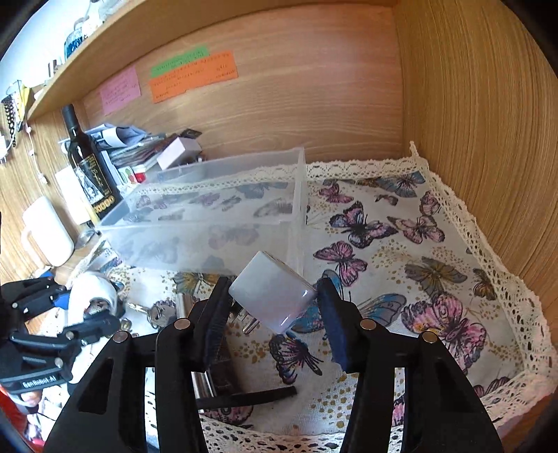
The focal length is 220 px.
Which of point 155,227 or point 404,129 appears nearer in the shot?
point 155,227

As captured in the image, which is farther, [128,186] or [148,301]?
[128,186]

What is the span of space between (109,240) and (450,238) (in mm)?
432

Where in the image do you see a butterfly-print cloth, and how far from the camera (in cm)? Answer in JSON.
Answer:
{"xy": [401, 251], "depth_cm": 20.2}

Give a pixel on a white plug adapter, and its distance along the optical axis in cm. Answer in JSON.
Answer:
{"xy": [272, 291], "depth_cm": 10.0}

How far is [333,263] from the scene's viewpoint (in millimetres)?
208

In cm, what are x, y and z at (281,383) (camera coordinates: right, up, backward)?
(0.5, -10.8, -12.6)

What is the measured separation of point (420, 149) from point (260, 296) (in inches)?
13.92

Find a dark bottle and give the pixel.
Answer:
(89,167)

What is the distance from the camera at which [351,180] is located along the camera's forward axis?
12.98 inches

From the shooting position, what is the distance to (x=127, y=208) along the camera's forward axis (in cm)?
26.4

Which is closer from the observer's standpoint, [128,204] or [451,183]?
[451,183]

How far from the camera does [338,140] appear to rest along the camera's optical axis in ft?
1.277

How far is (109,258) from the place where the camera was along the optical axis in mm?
275

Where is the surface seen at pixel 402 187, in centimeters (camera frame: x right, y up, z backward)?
(20.1, 6.8, -29.0)

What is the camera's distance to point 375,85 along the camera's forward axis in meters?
0.302

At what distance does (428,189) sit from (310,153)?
242 mm

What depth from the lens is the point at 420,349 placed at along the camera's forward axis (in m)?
0.055

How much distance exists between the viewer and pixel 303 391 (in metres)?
0.116

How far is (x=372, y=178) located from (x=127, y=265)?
1.328 ft
